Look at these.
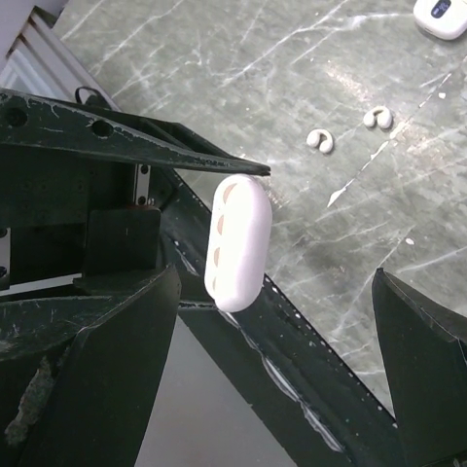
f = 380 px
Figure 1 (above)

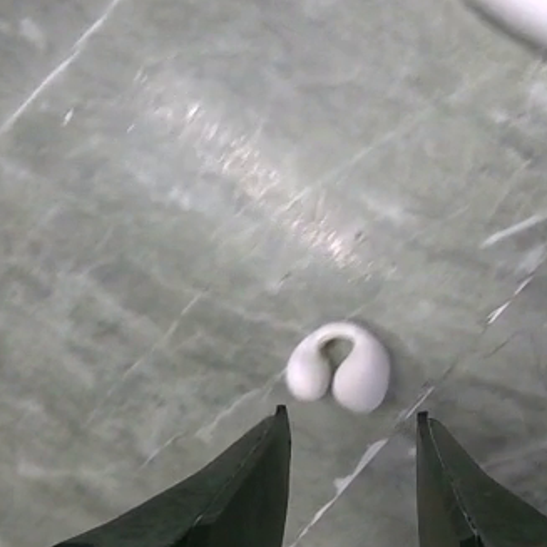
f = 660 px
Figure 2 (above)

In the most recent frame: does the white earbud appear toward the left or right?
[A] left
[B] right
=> B
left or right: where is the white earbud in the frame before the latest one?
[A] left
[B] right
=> B
